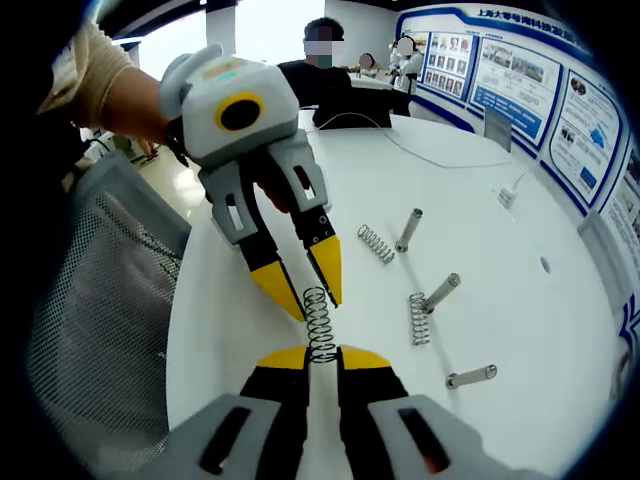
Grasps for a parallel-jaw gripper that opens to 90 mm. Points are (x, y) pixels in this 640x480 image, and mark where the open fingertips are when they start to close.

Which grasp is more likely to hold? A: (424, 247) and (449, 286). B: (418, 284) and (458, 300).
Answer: B

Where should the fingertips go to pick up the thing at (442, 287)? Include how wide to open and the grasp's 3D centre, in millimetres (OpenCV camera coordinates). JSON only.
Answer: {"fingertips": [[424, 278], [452, 312]], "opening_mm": 43, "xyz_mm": [106, 44, 170]}

